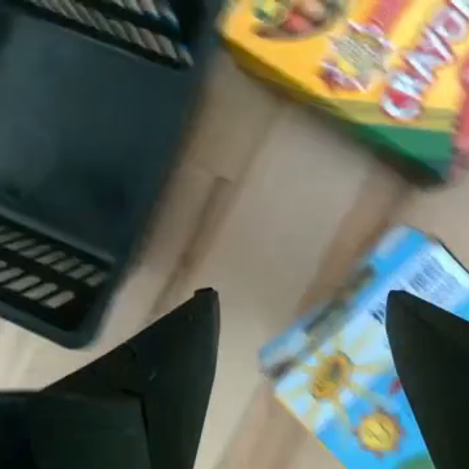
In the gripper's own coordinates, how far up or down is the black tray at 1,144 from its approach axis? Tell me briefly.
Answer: Move the gripper 1.3 inches up.
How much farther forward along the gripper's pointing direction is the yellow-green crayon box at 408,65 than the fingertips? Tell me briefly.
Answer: Looks like 2.1 inches.
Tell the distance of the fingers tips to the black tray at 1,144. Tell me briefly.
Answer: It measures 6.0 inches.
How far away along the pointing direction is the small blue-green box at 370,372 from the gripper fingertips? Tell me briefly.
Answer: Approx. 0.6 inches.
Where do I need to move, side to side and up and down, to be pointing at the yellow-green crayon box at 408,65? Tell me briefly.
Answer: 1.4 inches right and 2.4 inches up, then it's aligned.
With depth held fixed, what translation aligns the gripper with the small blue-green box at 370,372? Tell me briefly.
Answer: Roughly 0.9 inches right and 1.2 inches down.
